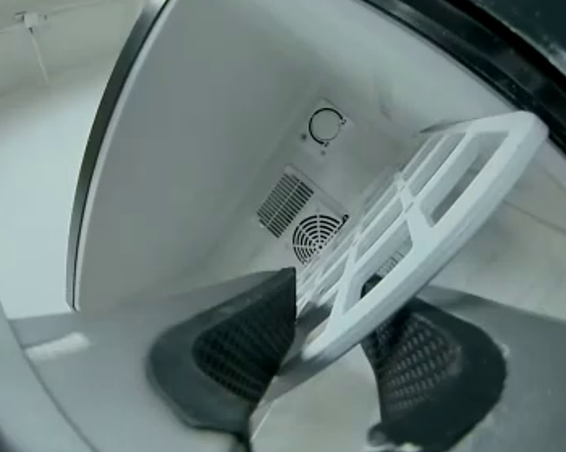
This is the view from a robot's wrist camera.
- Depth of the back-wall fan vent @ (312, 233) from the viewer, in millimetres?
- 323 millimetres.
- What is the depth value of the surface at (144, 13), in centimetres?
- 9.8 centimetres.
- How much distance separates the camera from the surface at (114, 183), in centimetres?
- 16.3 centimetres.
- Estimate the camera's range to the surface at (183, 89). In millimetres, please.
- 140 millimetres.
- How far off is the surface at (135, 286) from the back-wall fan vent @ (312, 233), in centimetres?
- 23.3 centimetres.
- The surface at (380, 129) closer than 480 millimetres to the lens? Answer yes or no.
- Yes.
